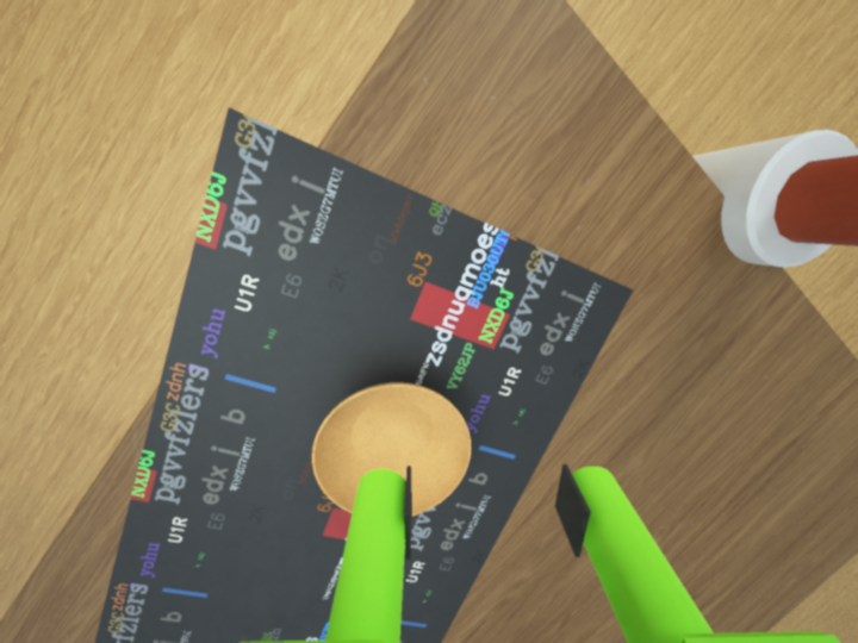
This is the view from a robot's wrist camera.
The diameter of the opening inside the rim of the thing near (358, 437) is 4.1 inches.
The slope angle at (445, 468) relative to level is 45°.
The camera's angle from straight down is 18°.
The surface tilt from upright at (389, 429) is 90°.
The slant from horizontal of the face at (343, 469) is 38°.
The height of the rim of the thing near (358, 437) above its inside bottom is 0.9 inches.
